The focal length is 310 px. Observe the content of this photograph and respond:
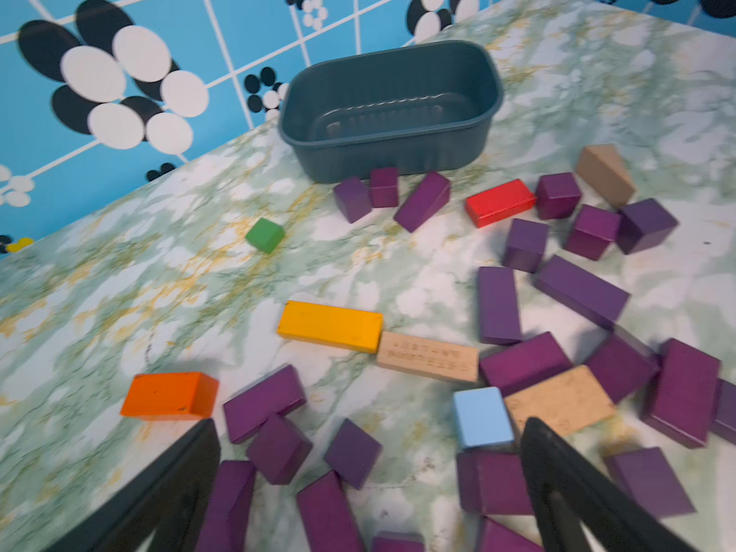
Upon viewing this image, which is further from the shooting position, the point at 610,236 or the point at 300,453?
the point at 610,236

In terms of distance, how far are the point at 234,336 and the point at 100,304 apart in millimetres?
173

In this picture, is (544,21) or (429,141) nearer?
(429,141)

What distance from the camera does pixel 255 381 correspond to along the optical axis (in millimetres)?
267

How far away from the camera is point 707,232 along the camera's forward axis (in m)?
0.275

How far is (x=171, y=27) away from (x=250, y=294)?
1.036ft

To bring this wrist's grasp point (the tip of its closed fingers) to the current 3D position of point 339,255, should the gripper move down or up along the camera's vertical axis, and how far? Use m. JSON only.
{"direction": "up", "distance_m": 0.067}

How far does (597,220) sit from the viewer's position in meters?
0.263

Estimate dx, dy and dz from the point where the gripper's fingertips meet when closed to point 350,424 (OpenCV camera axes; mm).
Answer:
(-11, 54, 130)

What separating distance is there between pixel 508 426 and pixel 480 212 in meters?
0.181

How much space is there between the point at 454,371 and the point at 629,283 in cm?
16.8

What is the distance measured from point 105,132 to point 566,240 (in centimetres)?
53.9

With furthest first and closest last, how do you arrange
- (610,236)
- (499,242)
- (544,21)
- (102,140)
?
(544,21), (102,140), (499,242), (610,236)

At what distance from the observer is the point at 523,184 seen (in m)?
0.311

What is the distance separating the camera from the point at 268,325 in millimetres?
292

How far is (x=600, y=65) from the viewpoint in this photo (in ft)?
1.346

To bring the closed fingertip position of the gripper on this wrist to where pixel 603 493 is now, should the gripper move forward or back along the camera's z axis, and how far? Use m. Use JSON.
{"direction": "back", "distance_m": 0.028}

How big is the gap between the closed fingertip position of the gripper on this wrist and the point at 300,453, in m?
0.149

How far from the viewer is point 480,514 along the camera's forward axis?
0.623ft

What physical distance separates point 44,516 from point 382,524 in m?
0.257

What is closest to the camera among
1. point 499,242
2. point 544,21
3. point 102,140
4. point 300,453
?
point 300,453

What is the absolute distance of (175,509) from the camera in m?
0.082

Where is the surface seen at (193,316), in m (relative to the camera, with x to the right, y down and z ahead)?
(-0.174, 0.037, 0.308)

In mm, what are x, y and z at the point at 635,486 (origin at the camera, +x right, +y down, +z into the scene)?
(155, 115, 189)

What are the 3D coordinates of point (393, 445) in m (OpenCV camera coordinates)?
(0.019, 0.114, 0.230)

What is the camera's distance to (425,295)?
0.935ft

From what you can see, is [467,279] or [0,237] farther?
[0,237]
